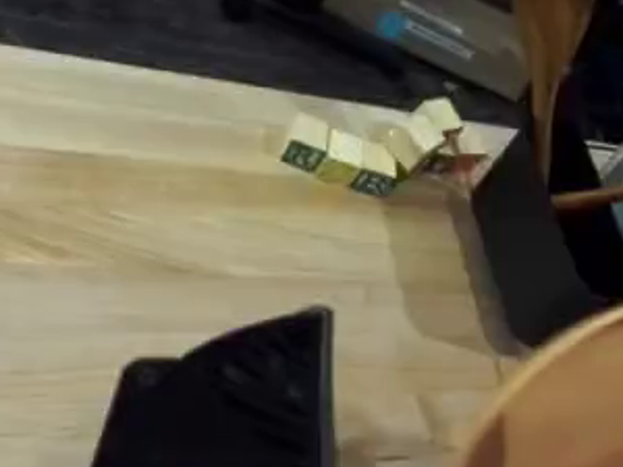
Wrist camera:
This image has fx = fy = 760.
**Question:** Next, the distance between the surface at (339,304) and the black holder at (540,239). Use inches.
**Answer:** Roughly 6.1 in.

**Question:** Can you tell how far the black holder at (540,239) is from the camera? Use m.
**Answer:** Roughly 0.534 m.

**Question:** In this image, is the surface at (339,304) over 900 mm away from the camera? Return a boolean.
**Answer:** False

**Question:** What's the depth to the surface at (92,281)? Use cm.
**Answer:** Roughly 50.1 cm.

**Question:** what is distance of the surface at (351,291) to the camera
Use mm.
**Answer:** Roughly 579 mm.

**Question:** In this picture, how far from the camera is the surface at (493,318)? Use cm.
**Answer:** Roughly 62.0 cm.

